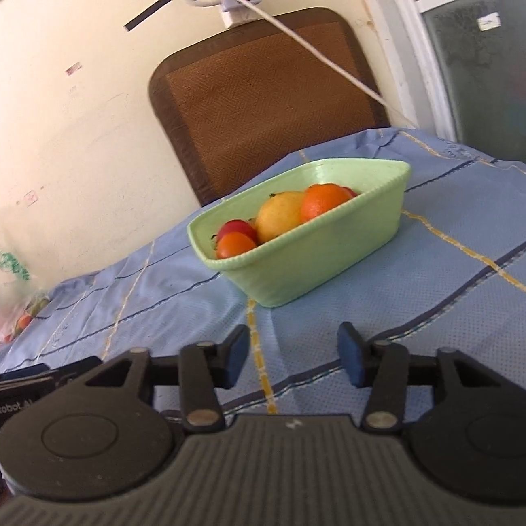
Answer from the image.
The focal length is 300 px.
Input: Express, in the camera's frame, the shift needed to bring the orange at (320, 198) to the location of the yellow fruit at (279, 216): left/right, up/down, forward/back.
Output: Left: 2.7 centimetres, then down: 0.8 centimetres, then forward: 2.5 centimetres
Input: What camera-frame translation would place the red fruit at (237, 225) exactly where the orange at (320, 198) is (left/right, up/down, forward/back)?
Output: Right: 6.0 centimetres, then up: 1.4 centimetres, then back: 3.4 centimetres
